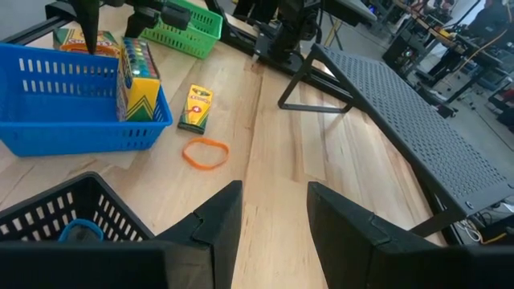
Which way across the photo must the slotted blue plastic tray at pixel (x=58, y=84) be dragged so that it reaches the yellow-green crayon box at pixel (x=138, y=73)? Answer right or left.
Answer: right
the move from the green tray at pixel (x=193, y=41) to the slotted blue plastic tray at pixel (x=58, y=84) in camera left/right, up/down, forward/back? (Unit: cm) No need to be exact.
Answer: 12cm left; 12cm down; 17cm back
Could you check if the green tray at pixel (x=193, y=41) is to the left or right of the small box at pixel (x=68, y=37) in this image?
Answer: right
